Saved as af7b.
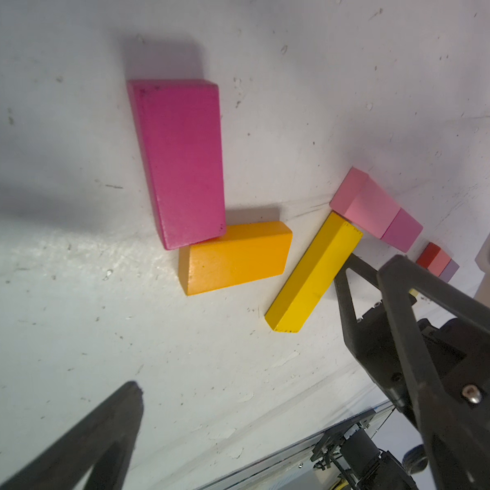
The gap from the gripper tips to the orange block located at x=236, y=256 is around 2.7 inches.
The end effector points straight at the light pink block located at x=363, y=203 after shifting 2.1 inches to the right and 1.0 inches up.
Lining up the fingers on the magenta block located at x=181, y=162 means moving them 1.5 inches to the left and 2.6 inches up.
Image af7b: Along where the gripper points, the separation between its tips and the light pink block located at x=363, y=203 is 4.4 inches.
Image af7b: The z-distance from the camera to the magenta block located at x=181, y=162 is 4.1 inches.
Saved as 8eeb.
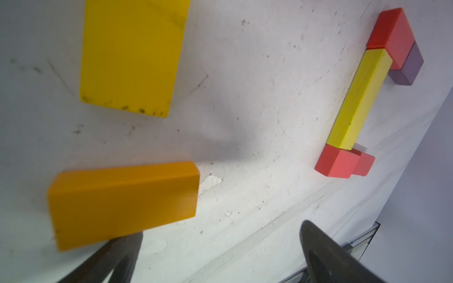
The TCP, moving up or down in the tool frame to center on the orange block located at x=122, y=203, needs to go 1.3 inches up.
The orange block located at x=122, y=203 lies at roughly 2.8 inches from the camera.
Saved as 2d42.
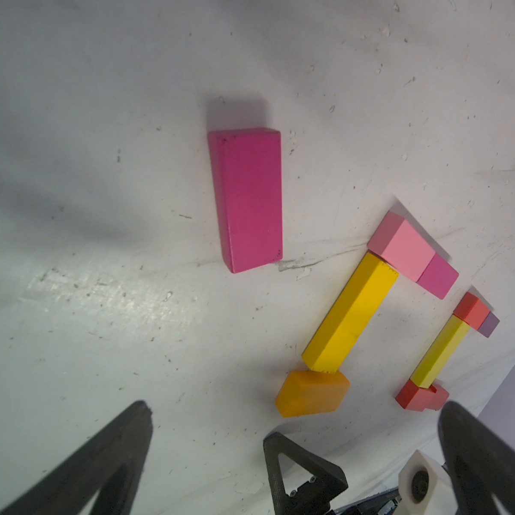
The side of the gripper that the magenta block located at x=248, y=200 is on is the left.
